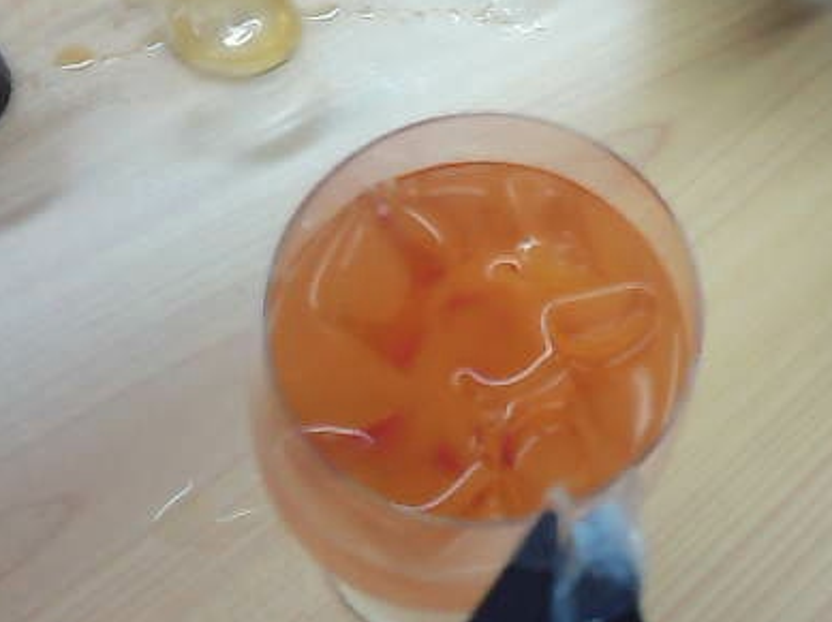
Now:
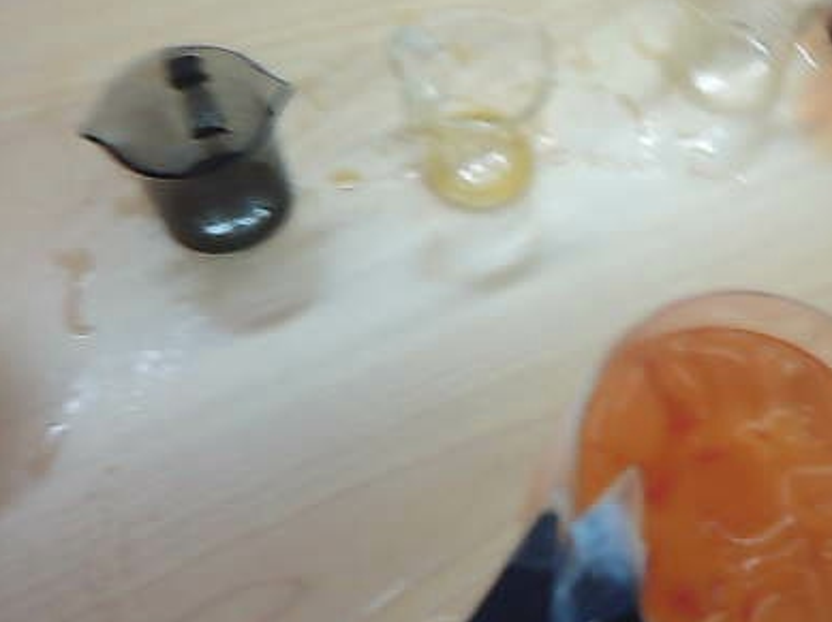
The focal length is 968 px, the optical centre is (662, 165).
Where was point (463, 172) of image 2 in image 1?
[216, 38]
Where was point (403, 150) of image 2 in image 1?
[140, 19]
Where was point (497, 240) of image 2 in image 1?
[266, 110]
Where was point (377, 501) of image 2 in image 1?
[154, 403]
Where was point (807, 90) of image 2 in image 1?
out of view
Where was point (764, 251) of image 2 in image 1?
[568, 95]
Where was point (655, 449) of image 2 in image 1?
[393, 300]
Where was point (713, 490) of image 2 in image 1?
[463, 336]
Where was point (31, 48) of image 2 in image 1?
out of view
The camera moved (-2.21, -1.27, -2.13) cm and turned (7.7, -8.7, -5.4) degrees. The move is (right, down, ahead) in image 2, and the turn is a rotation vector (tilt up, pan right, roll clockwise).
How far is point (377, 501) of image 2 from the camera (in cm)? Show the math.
In image 1: (154, 403)
Lens distortion: small
Without the rotation = (154, 403) rotated by (-7.7, 8.7, 5.4) degrees = (289, 484)
Parallax in x = 289 - 377 = -88 px
Pixels from centre = 289 - 662 = -373 px
Depth = (focal length · move right - pixels from centre · move ahead) / parallax = (968 · (-2.21) - (-373) · (-2.13)) / (-88) = (-2139.28 - 794.49) / (-88) = -2933.77 / (-88) = 33.3 cm
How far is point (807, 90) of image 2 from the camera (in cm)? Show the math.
In image 1: out of view, so can't triangulate
Estimated depth ≈ 47.5 cm
